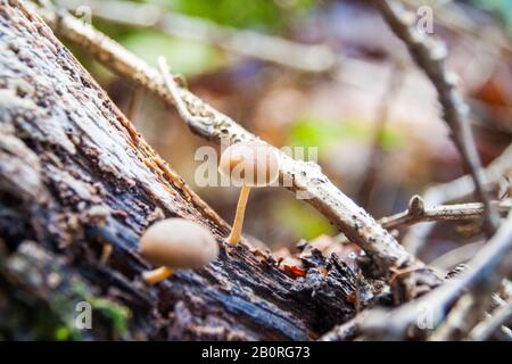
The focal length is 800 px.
Along the camera's viewing axis, point (5,220) is 6.8 in out.
In this image, the depth of the small light brown mushroom @ (247,174) is roughly 7.9 in.
Looking through the camera, the mushroom cap @ (179,245) is about 7.0 in away.
The real-world distance between the mushroom cap @ (179,245) and the small light brown mushroom @ (247,174) is approximately 1.3 in.
